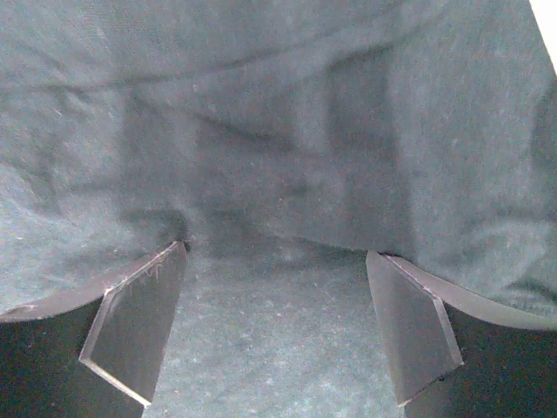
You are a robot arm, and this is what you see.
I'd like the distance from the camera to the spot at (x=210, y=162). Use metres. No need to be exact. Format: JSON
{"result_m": 0.14}
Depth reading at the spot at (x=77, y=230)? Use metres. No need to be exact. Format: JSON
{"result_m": 0.14}
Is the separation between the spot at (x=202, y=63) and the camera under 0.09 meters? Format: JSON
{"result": false}
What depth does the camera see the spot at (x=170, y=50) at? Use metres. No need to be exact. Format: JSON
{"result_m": 0.13}
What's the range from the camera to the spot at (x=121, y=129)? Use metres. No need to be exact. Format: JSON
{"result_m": 0.14}
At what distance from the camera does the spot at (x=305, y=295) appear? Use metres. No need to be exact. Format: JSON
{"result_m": 0.16}
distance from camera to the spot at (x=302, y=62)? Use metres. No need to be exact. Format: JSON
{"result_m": 0.13}
